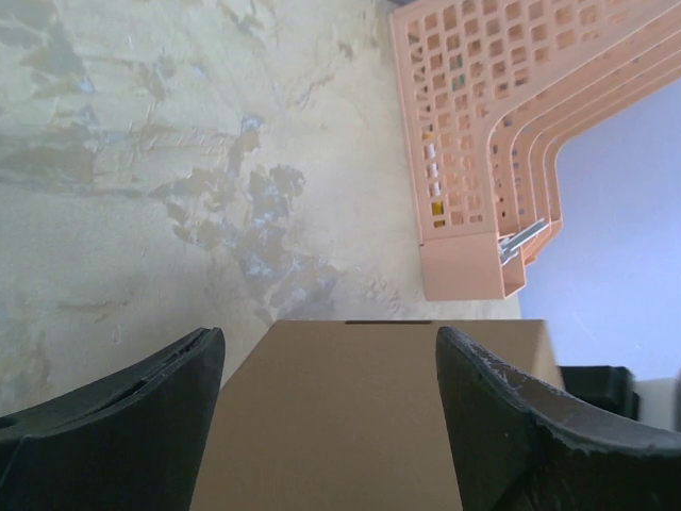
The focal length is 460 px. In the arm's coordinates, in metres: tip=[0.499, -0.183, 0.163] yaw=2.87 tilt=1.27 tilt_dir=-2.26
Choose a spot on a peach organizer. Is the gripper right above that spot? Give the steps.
Peach organizer: pixel (521, 69)
Where the gripper would land: (112, 346)
Offset right in the image ≈ 0.283 m
Offset up in the image ≈ 0.263 m
Image right, in the arm's axes = (cos(yaw), sin(yaw)) = (cos(2.87), sin(2.87)) = (-0.963, 0.268)
Image up, in the arm's axes = (-sin(yaw), cos(yaw)) = (-0.268, -0.963)
Move = offset right × image right + offset up × image up = 0.283 × (-0.963, 0.268) + 0.263 × (-0.268, -0.963) = (-0.343, -0.177) m
Target = tip + move = (0.499, -0.183) + (-0.343, -0.177) = (0.156, -0.360) m
Length of the move = √((-0.343)² + (-0.177)²) = 0.386 m
Lined up (within 0.02 m)? 0.386 ≥ 0.02, so no
